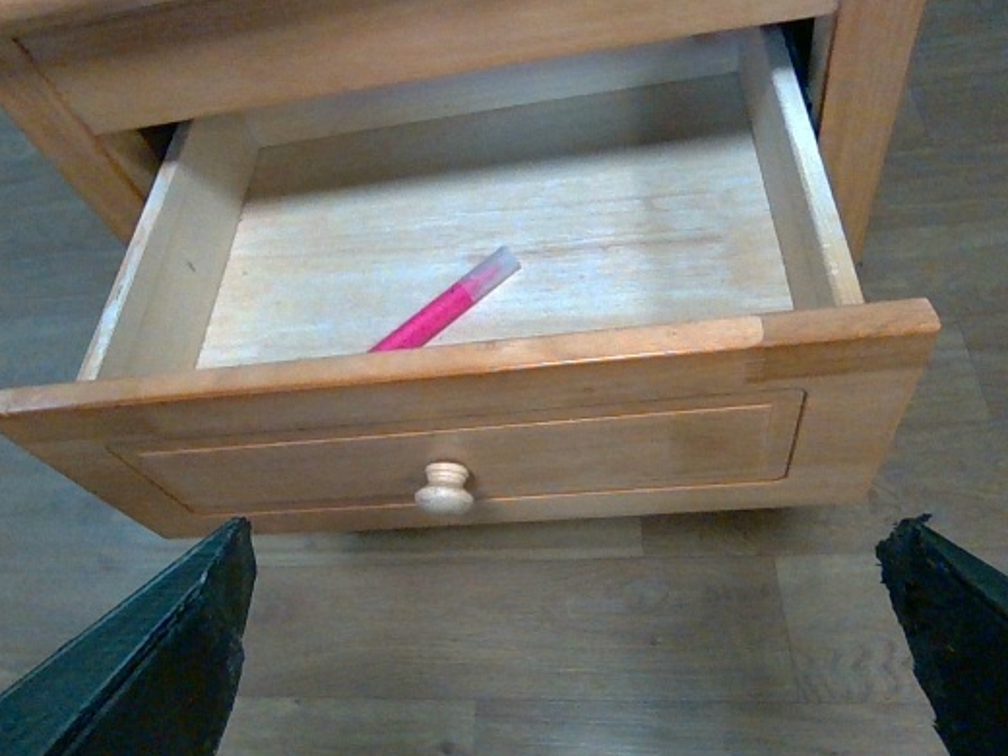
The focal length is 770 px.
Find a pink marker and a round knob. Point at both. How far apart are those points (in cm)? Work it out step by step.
Pink marker: at (501, 266), depth ≈ 43.4 cm
Round knob: at (444, 499), depth ≈ 32.0 cm
Difference in the image plane ≈ 11.3 cm
Depth difference = 43.4 - 32.0 = 11.4 cm
Straight-line distance = sqrt(difference in the image plane^2 + depth difference^2) = sqrt(11.3^2 + 11.4^2) = 16.1 cm
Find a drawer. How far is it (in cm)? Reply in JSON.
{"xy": [681, 353], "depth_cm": 25.7}
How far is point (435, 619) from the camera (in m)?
0.629
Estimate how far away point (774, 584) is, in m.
0.590
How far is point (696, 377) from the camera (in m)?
0.268
